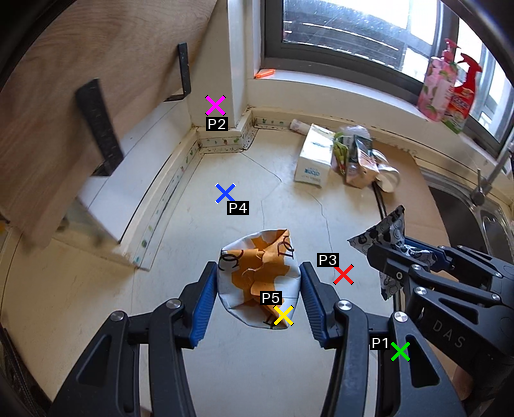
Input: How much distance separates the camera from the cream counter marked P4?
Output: 30.3 cm.
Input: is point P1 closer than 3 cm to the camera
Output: No
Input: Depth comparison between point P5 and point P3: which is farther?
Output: Farther: point P3
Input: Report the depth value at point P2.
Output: 31.3 cm or so.
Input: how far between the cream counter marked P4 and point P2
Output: 16.6 cm or so.
